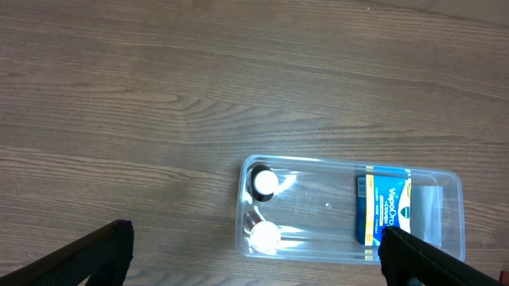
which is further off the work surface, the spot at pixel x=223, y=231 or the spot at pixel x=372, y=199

It's the spot at pixel x=372, y=199.

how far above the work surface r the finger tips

I'd estimate 13.3 inches.

